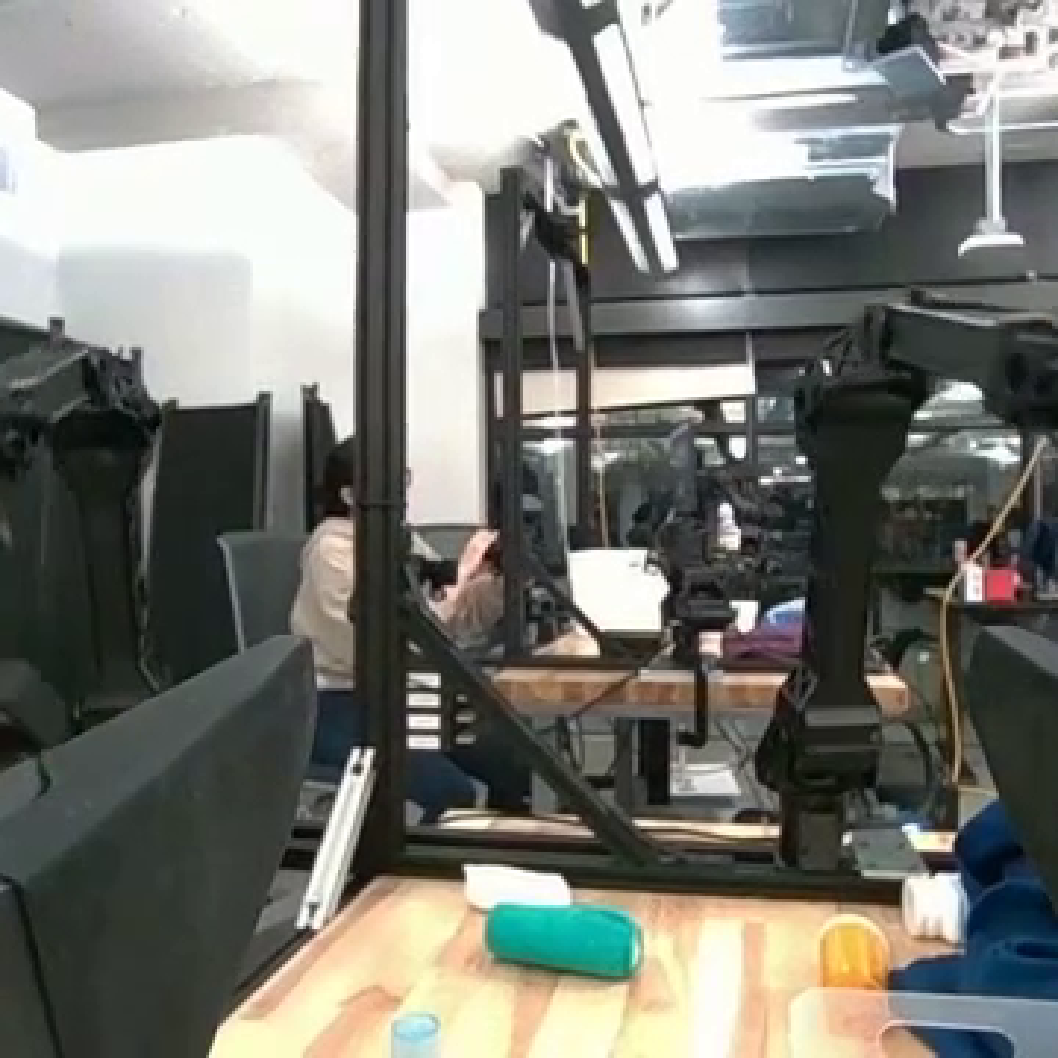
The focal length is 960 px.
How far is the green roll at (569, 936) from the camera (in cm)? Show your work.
True size ≈ 9.9 cm
Edge pixels: (489, 924), (637, 947)
Apparent size = √((637 − 489)² + (947 − 924)²) = 150 px
Depth = focal length × true size ÷ apparent size = 960 × 9.9 ÷ 150 = 63.4 cm
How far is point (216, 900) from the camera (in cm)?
8.4
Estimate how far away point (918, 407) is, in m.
0.66
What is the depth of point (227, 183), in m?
3.56
